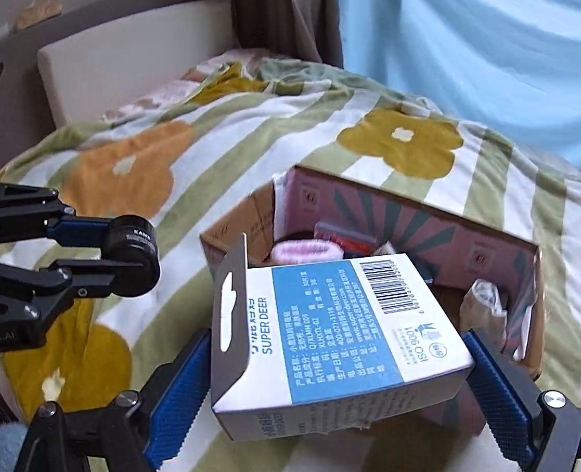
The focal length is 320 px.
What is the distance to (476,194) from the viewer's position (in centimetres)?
48.5

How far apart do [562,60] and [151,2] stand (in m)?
1.286

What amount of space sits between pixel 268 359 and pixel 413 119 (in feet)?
2.309

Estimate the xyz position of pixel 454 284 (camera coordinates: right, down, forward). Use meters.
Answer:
(0.195, 0.058, 0.342)

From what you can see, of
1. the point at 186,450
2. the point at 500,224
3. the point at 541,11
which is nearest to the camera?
the point at 186,450

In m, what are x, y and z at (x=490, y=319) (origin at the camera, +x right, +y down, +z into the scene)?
(0.188, 0.080, 0.253)

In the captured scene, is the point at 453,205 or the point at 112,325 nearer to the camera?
the point at 112,325

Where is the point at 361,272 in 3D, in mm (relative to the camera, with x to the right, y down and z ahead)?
(29, 15, 129)

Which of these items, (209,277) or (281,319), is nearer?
(281,319)

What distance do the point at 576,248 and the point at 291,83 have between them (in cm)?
75.2

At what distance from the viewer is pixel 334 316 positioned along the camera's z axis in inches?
4.33

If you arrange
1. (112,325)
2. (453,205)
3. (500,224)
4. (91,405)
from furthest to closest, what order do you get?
(453,205)
(500,224)
(112,325)
(91,405)

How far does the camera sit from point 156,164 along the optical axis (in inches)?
21.00

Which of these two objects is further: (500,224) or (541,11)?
(541,11)

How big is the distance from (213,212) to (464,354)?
430mm

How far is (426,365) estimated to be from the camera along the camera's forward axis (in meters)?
0.089

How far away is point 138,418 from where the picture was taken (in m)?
0.069

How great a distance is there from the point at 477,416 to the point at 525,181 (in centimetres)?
53.4

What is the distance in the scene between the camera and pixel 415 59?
0.920 metres

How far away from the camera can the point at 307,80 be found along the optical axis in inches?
31.17

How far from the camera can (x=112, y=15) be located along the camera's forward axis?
2.192 feet

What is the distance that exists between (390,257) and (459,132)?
64.7 centimetres

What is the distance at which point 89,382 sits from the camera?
0.289 meters
